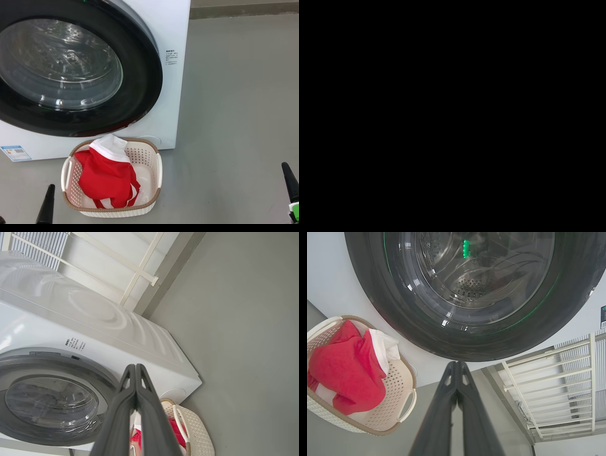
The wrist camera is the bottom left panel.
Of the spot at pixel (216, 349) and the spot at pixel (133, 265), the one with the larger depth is the spot at pixel (133, 265).
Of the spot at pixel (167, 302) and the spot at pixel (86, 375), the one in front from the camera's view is the spot at pixel (86, 375).
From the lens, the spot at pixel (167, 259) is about 118.6 centimeters away.
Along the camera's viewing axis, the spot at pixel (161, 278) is 116.7 centimeters out.
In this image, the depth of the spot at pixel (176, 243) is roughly 114.2 centimeters.
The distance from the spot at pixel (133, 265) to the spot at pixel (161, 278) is 23.4 centimeters.
